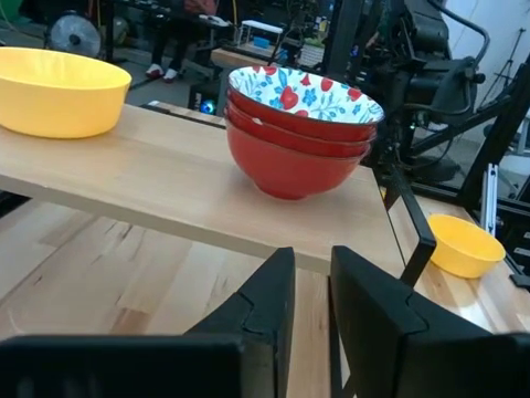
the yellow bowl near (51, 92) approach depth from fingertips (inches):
6.8
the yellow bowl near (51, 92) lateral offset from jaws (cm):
left: 18.0
